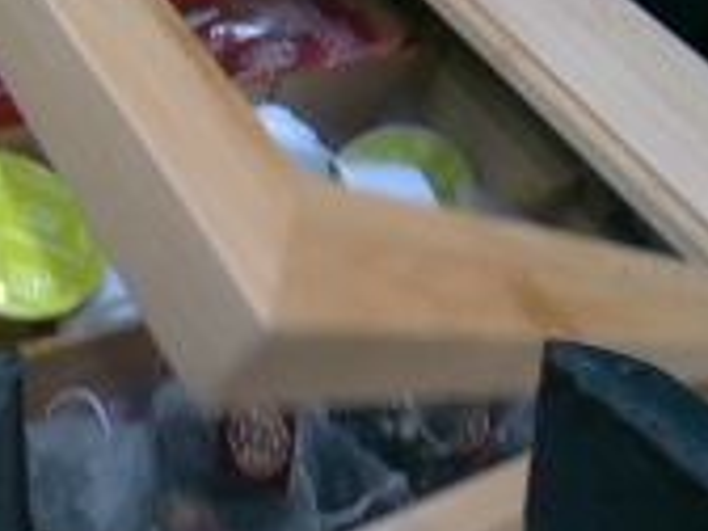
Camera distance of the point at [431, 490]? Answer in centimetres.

About 22.6 centimetres from the camera.

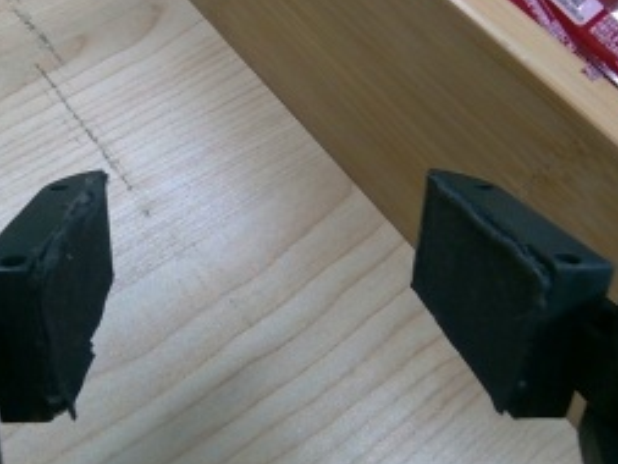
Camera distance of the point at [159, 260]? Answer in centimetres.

About 15.4 centimetres from the camera.

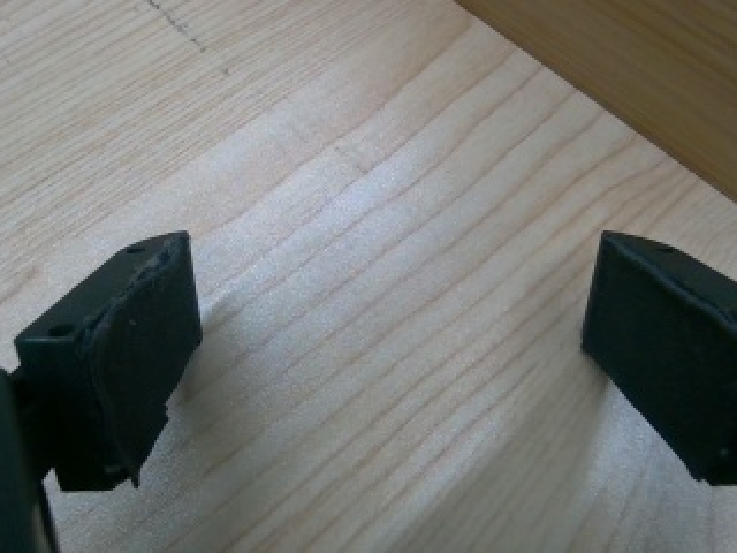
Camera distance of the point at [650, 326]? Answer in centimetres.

About 7.7 centimetres from the camera.

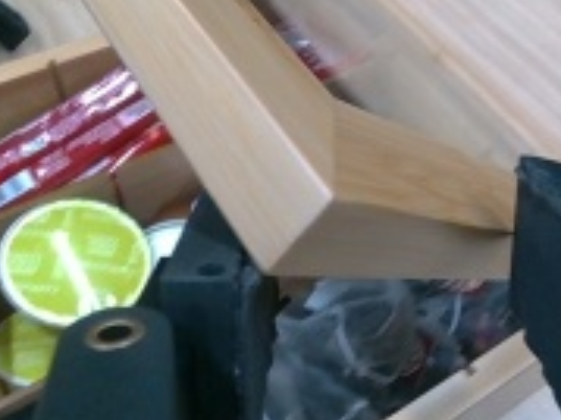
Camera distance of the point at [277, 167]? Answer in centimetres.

About 7.7 centimetres from the camera.

